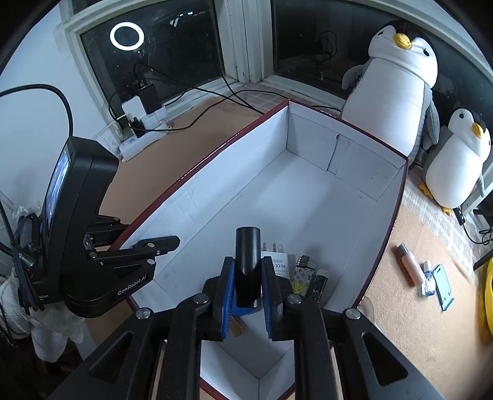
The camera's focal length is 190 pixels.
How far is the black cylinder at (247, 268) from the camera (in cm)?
12.2
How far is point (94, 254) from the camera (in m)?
0.110
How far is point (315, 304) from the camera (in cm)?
7.2
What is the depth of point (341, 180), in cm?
28.2
